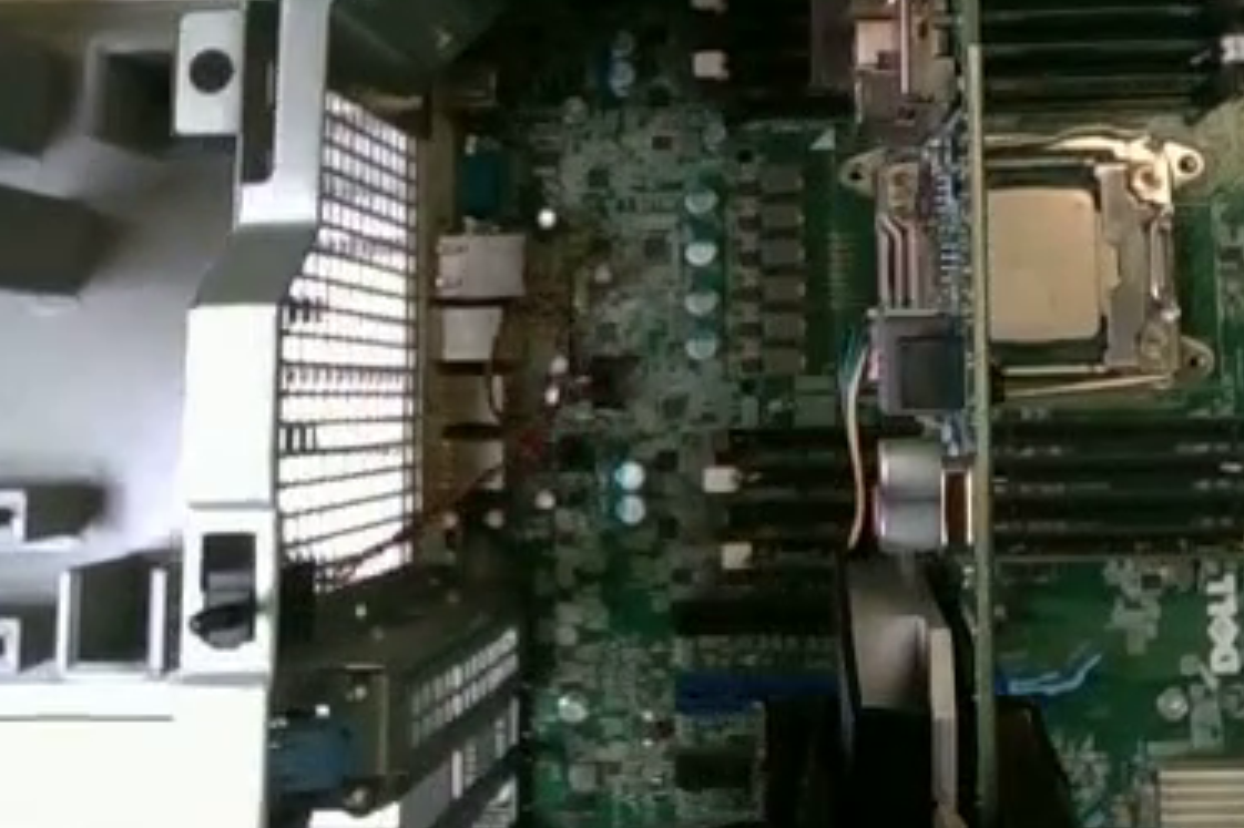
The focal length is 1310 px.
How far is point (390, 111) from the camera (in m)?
0.333
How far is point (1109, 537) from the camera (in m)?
0.357
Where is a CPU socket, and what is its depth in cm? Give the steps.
Position in the image: (1082, 201)
Edges: (1090, 133), (1101, 379)
Size in the image = sqrt((1101 - 1090)^2 + (379 - 133)^2) = 246 px
True size ≈ 7.0 cm
Distance from the camera = focal length * true size / size in the image = 1310 * 7.0 / 246 = 37.3 cm
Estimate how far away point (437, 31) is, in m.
0.318
